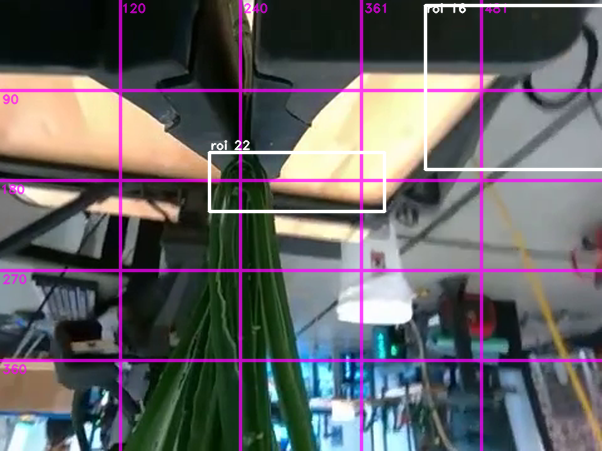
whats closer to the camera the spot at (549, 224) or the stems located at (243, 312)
the stems located at (243, 312)
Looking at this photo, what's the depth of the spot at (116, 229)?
117.4 cm
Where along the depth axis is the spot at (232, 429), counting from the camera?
7.4 cm
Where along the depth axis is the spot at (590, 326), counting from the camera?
488.9 cm
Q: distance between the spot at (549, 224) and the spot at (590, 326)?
292.7 cm
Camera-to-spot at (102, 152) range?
67.5 cm
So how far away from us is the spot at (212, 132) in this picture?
7.8 cm
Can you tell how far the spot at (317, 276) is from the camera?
366.2 cm
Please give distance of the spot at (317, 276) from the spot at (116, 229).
262.0 cm
